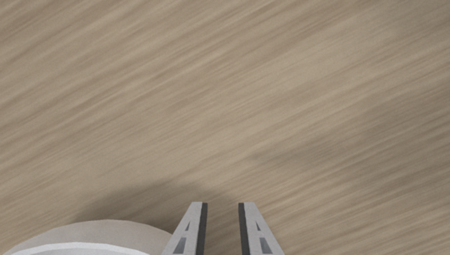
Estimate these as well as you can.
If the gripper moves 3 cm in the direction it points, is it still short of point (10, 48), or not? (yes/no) yes
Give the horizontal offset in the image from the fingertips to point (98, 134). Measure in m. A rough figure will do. left by 0.07 m
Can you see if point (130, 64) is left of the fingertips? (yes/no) yes
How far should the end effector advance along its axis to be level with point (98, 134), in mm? 46 mm
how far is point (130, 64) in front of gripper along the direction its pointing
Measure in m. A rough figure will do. 0.05 m
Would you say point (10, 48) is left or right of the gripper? left
